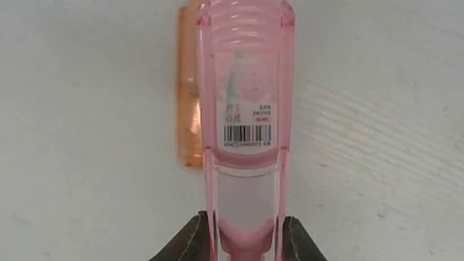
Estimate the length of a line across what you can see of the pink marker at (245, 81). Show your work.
Actual size ≈ 2.6 cm
Endpoints: (199, 81), (292, 81)
Apparent size = 292 − 199 = 93 px
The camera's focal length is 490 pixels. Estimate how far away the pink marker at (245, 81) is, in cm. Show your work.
Distance from the camera = focal length × actual size ÷ apparent size = 490 × 2.6 ÷ 93 = 13.7 cm
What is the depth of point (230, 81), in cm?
12.9
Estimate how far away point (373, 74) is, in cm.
25.1
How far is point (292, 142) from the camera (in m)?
0.256
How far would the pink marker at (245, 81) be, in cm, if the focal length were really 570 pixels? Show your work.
Distance from the camera = focal length × actual size ÷ apparent size = 570 × 2.6 ÷ 93 = 15.9 cm
